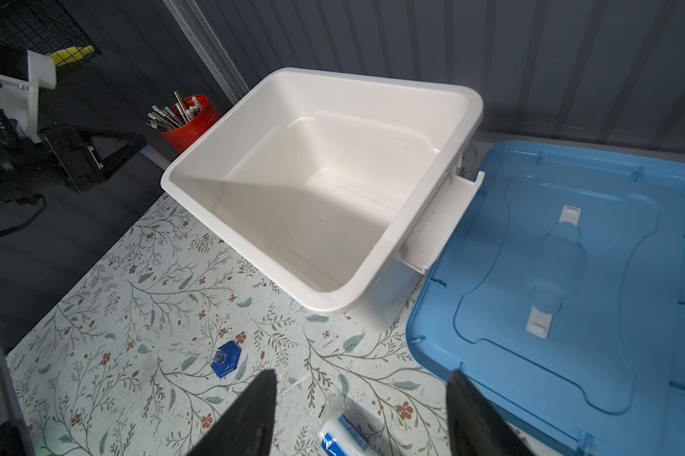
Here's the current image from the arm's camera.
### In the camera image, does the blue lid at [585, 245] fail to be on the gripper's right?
no

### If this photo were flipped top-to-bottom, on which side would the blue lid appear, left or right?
right

